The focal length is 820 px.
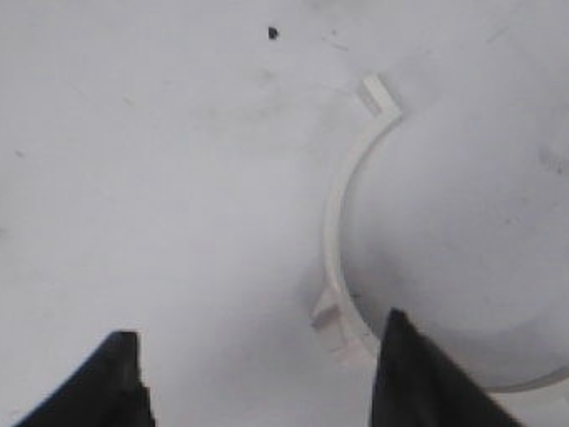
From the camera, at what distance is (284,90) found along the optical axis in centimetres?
30.9

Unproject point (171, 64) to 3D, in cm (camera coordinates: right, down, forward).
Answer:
(-4.3, -5.7, 31.2)

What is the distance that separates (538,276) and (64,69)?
7.62 inches

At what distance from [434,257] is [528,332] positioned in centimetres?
4.2

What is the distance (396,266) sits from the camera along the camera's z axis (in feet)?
0.989

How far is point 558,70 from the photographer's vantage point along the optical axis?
12.00 inches

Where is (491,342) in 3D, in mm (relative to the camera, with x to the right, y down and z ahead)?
(74, 47, 298)

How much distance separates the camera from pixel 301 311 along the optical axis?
0.302m

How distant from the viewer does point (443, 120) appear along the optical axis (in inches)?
12.01

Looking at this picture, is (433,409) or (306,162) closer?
(433,409)

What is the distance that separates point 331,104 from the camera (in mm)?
308

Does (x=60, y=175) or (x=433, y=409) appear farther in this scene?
(x=60, y=175)

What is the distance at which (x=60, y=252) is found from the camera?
0.308 m

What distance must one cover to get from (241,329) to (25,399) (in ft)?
0.276

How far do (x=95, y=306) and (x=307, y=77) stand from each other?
0.117m

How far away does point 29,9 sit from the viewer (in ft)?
1.036

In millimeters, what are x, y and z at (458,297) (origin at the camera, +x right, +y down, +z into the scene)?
(63, 31, 300)

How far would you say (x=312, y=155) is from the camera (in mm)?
306

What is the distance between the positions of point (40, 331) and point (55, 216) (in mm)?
43

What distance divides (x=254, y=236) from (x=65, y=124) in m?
0.084
